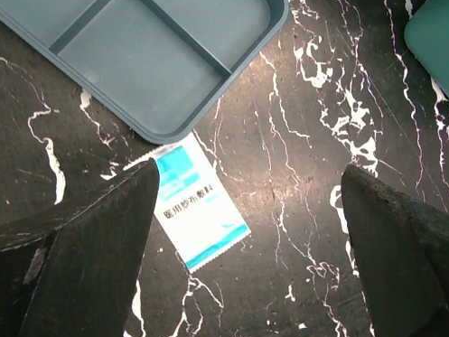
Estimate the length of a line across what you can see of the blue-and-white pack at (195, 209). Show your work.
Physical span ≈ 10.1 cm
Opposite edges: (158, 148), (221, 253)
Span in pixels = √((221 − 158)² + (253 − 148)²) = 122 px
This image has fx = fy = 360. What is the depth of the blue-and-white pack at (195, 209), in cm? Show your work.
Depth = focal length × physical span / span in pixels = 360 × 10.1 / 122 = 29.8 cm
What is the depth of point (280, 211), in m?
0.311
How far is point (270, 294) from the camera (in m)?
0.312
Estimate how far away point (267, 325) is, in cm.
31.2
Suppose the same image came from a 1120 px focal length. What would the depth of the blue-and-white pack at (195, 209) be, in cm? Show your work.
Depth = focal length × physical span / span in pixels = 1120 × 10.1 / 122 = 92.7 cm
